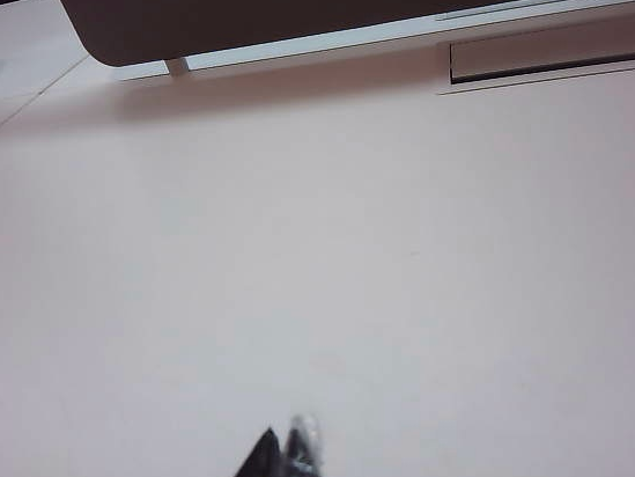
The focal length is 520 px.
**Question:** Estimate the distance from the camera to the spot at pixel (404, 213). (Unit: inches)
**Answer:** Around 13.0 inches.

**Question:** Estimate the distance from the camera to the spot at pixel (620, 82). (Unit: inches)
**Answer:** Around 15.5 inches.

**Question:** Estimate the distance from the camera to the spot at pixel (57, 174). (Unit: inches)
**Answer:** Around 19.3 inches.

**Question:** Estimate the distance from the camera to the spot at pixel (296, 391). (Unit: inches)
**Answer:** Around 9.6 inches.

**Question:** Estimate the distance from the camera to the spot at pixel (448, 259). (Unit: inches)
**Answer:** Around 11.4 inches.

**Question:** Estimate the distance from the camera to the spot at pixel (132, 278). (Unit: inches)
**Answer:** Around 13.5 inches.

